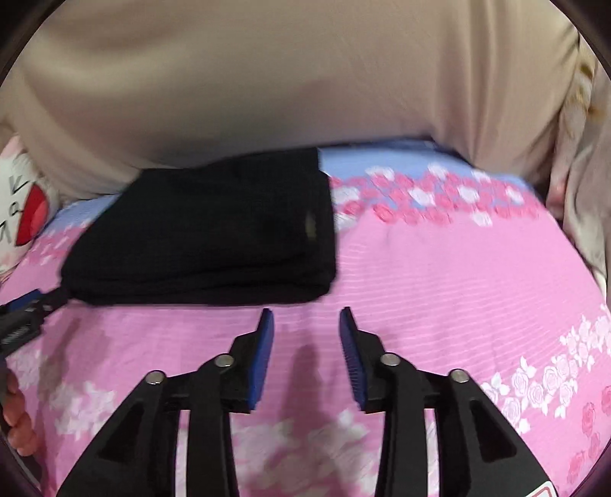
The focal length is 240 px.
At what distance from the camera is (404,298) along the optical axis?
177 mm

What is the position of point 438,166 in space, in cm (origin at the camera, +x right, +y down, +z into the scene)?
(21.7, -15.0, 32.7)

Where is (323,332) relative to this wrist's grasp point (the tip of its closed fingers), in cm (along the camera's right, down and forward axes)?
(1.1, 1.7, 3.2)

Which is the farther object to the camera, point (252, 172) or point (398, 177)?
point (398, 177)

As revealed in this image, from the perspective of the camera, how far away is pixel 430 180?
302mm

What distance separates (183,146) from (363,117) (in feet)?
0.900

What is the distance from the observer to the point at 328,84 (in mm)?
234

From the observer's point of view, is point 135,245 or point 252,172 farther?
point 252,172

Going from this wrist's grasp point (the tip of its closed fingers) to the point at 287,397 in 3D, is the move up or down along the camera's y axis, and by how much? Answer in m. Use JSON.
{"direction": "down", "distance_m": 0.049}

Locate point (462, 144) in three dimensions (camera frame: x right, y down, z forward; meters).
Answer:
(0.271, -0.196, 0.311)

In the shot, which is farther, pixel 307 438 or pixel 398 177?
pixel 398 177

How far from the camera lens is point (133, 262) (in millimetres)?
161

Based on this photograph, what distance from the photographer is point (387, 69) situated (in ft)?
0.713

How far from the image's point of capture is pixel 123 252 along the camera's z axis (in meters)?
0.168

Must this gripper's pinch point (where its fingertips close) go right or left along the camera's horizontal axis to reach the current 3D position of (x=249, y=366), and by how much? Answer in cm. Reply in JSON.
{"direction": "left", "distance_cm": 2.2}

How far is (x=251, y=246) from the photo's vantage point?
15.1 cm

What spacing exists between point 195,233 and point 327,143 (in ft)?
0.874

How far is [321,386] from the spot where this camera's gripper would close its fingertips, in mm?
45

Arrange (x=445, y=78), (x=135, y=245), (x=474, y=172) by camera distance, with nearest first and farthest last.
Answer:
(x=135, y=245) → (x=445, y=78) → (x=474, y=172)

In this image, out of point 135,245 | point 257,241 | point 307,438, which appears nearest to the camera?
point 307,438

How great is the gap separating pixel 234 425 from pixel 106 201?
54.0cm

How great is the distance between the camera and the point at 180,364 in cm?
14.1

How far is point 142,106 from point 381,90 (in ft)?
1.072

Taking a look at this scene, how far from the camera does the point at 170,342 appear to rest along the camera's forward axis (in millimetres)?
154

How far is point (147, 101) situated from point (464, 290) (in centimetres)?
43.0

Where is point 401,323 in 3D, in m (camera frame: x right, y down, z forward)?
(0.071, 0.049, 0.161)

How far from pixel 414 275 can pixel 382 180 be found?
0.162 m
